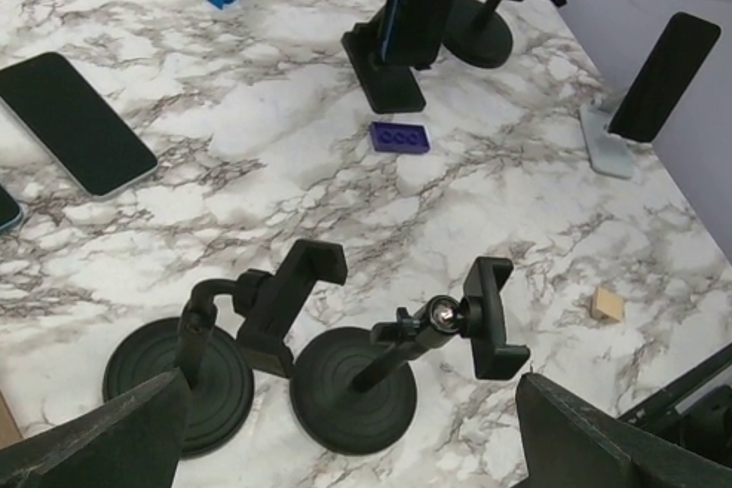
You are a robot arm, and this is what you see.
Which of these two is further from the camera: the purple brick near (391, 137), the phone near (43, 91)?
The purple brick.
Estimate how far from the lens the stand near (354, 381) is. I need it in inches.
19.2in.
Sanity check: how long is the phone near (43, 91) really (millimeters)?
146mm.
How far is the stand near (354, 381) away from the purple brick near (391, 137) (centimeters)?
28.8cm.
